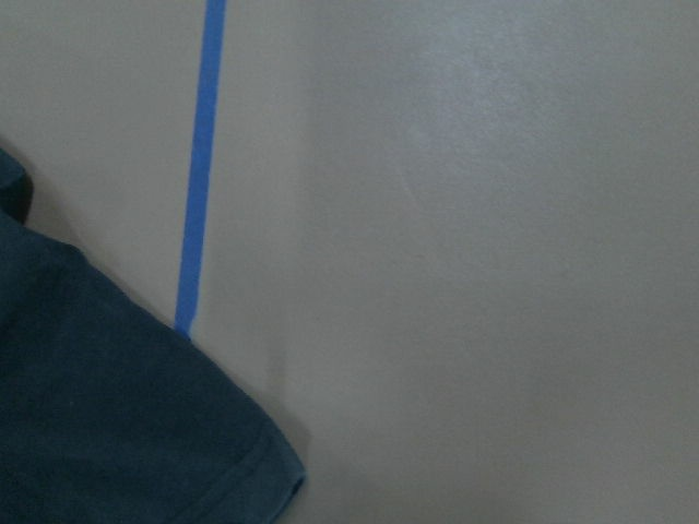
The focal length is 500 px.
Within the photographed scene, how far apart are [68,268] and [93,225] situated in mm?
23

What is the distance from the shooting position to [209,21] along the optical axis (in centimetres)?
24.0

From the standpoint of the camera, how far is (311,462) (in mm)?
209

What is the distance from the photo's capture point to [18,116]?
252 mm

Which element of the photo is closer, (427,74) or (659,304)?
(659,304)

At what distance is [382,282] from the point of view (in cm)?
21.4

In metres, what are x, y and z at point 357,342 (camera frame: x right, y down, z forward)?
(0.003, 0.034, 0.212)

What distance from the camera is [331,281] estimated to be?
21.8 centimetres

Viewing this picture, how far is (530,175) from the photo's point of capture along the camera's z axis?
20.8 centimetres

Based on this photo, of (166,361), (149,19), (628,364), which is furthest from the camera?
(149,19)

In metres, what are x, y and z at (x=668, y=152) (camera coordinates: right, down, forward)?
(0.126, -0.043, 0.199)

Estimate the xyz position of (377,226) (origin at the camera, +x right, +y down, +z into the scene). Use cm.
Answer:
(1.1, -1.5, 21.7)

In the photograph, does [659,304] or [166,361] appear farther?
[166,361]

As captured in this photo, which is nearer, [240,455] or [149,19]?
[240,455]

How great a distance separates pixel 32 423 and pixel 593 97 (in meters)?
0.280

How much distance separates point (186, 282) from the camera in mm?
228

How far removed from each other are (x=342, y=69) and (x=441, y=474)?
17.7 cm

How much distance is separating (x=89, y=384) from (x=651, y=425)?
0.231 m

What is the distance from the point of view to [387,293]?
21.3cm

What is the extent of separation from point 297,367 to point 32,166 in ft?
0.542

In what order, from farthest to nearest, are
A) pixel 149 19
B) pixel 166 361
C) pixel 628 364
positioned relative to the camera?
pixel 149 19, pixel 166 361, pixel 628 364

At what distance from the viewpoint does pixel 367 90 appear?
0.224 m

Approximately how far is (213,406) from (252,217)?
3.27 inches
